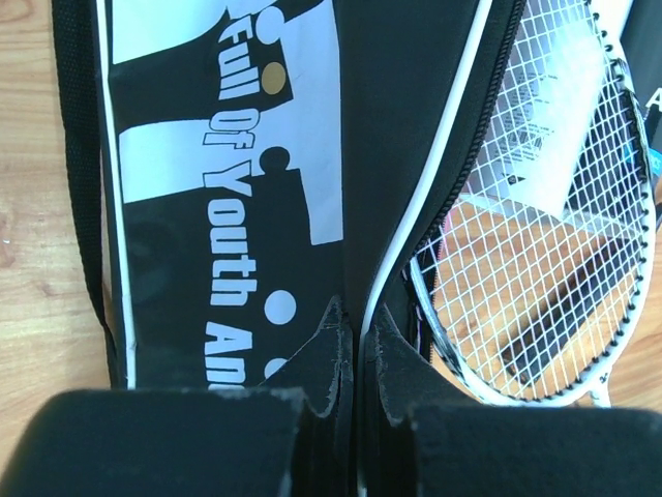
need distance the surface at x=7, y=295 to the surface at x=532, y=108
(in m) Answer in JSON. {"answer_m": 0.285}
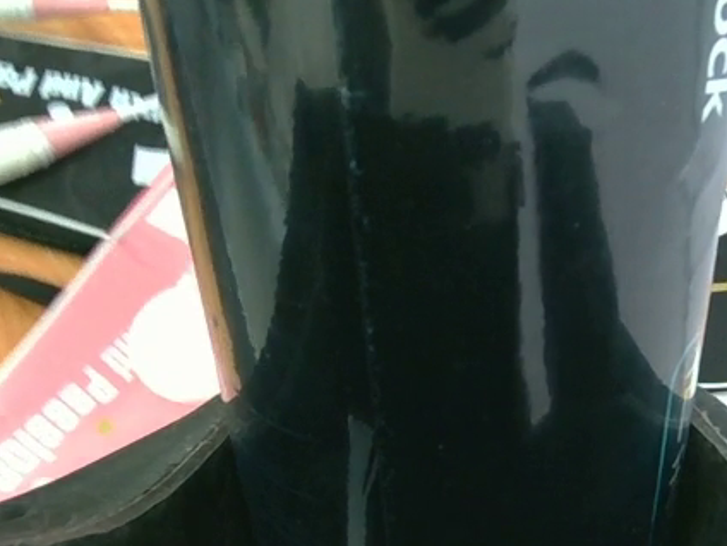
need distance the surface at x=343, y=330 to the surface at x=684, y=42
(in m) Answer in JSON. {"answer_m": 0.040}
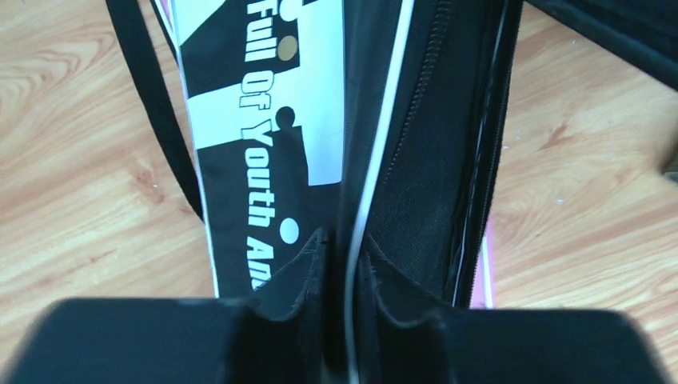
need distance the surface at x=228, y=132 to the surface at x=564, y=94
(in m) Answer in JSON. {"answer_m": 0.221}
